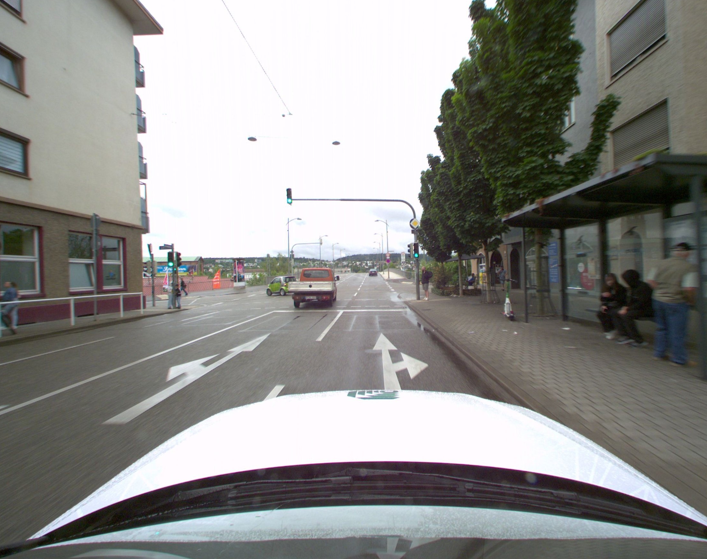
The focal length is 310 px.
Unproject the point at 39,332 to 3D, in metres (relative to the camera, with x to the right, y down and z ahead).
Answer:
(-9.80, 1.64, 10.37)

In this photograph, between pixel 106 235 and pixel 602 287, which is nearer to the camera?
pixel 602 287

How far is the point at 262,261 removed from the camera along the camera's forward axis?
242 feet

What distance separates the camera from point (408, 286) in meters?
33.2

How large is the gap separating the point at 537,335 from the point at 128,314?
55.1 ft

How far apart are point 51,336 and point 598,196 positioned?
49.1ft

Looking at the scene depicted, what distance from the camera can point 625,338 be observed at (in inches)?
217

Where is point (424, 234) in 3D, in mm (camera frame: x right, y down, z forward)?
(5227, -3230, 22254)

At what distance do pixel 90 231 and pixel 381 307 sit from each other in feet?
45.1

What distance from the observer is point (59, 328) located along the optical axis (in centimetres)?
1118

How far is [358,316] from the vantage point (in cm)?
1128

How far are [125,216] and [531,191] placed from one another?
18864mm

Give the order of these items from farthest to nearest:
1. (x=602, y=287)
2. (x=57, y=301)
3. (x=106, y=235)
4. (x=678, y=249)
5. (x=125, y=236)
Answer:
(x=125, y=236)
(x=106, y=235)
(x=57, y=301)
(x=602, y=287)
(x=678, y=249)

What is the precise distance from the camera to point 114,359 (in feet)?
20.4

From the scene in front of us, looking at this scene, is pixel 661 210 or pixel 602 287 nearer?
pixel 602 287

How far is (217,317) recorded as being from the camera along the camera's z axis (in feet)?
41.5

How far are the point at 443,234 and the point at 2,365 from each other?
666 inches

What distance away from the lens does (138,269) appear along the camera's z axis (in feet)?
58.2

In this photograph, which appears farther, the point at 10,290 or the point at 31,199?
the point at 31,199

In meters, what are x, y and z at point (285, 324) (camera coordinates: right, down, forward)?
(-2.04, 1.38, 9.79)

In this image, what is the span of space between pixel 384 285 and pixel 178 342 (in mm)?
27578

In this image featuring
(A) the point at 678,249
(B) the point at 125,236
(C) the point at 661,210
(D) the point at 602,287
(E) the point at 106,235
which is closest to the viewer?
(A) the point at 678,249

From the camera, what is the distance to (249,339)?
7568mm
